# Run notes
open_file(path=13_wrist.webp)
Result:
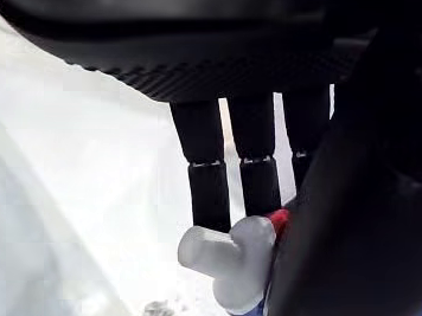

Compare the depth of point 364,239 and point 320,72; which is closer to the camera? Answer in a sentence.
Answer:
Point 364,239 is closest.
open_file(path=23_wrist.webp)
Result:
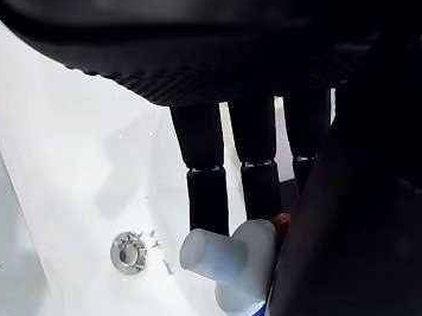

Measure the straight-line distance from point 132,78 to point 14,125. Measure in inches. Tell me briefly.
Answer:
About 9.5 inches apart.
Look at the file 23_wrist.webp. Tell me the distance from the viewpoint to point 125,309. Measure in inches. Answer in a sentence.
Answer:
The camera is 16.8 inches from point 125,309.
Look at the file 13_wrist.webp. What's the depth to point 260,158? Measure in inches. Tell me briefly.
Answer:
Roughly 5.9 inches from the viewpoint.
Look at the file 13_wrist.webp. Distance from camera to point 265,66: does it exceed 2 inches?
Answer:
yes
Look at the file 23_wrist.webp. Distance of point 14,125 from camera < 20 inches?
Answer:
yes
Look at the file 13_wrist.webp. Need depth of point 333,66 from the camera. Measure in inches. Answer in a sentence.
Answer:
It's roughly 2.8 inches from the lens.
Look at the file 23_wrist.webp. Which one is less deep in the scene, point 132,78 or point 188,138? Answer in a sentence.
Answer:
That's point 132,78.
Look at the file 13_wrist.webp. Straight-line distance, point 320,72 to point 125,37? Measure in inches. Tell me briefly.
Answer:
Straight line: 1.5 inches.
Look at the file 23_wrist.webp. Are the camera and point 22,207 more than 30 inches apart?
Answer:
no
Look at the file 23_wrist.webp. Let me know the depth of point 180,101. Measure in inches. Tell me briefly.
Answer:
About 3.8 inches.
